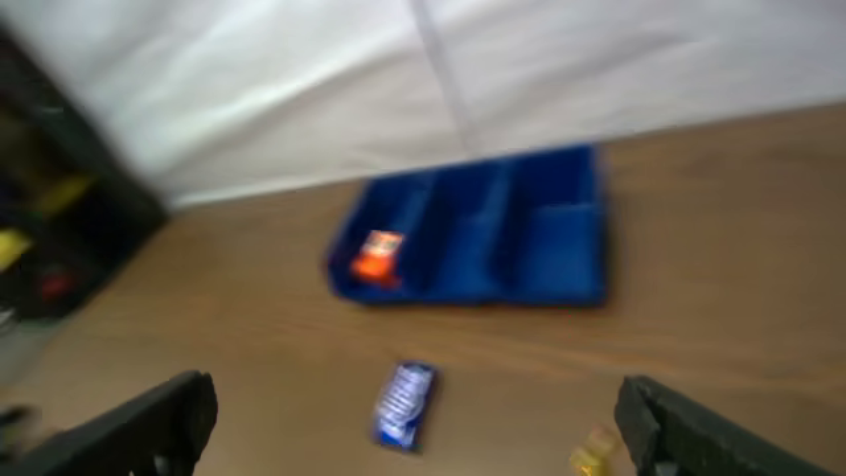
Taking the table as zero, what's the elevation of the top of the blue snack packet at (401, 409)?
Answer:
0.026 m.
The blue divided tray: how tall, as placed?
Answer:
0.083 m.
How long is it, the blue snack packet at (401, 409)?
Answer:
0.077 m.
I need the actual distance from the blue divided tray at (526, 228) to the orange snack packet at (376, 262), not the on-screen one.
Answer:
0.181 m.
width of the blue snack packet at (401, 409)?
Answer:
0.042 m.
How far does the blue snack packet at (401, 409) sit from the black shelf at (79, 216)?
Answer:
0.973 m.
